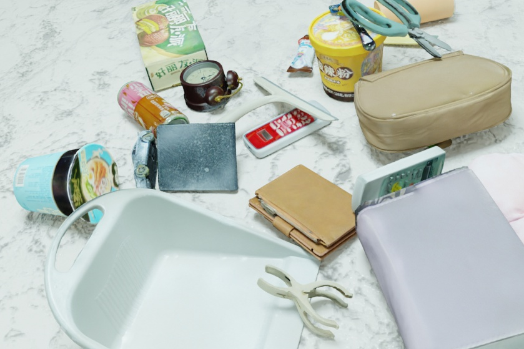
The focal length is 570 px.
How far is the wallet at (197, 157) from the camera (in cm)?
81.7
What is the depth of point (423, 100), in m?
0.75
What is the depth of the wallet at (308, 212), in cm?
72.9
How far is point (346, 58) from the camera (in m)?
0.84
